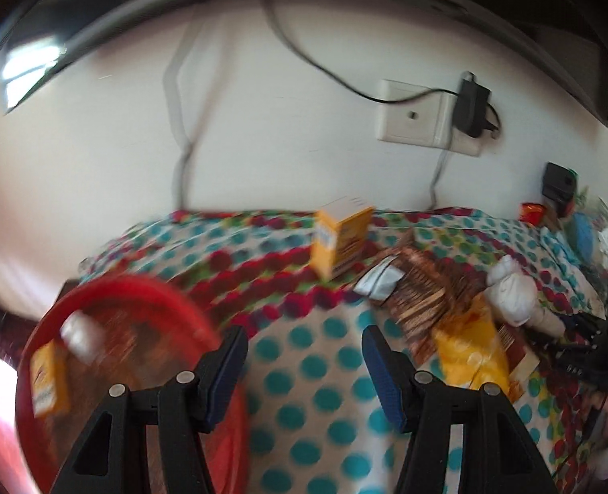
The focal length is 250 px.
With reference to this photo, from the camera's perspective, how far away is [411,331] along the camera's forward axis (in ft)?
0.694

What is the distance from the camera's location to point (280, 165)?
1.073 ft

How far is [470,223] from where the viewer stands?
363 mm

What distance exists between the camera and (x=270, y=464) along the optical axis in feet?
0.454

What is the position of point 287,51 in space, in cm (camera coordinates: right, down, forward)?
(-1.9, -22.9, 22.0)

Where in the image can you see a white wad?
[82, 339]

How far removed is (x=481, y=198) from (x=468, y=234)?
9.3 cm

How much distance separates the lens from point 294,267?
29.3 cm

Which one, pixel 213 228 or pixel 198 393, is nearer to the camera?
pixel 198 393

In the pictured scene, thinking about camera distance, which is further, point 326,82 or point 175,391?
point 326,82

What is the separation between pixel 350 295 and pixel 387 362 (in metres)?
0.181

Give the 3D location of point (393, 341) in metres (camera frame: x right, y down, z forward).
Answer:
(0.089, 0.093, 0.222)

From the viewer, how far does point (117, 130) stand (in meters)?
0.254

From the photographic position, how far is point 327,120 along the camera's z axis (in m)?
0.285

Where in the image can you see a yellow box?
[47,383]

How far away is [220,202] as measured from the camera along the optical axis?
363 millimetres

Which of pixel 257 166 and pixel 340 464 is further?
pixel 257 166

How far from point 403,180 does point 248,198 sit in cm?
23.7

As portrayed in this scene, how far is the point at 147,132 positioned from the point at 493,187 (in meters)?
0.573

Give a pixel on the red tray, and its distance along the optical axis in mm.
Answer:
(176,303), 223 mm
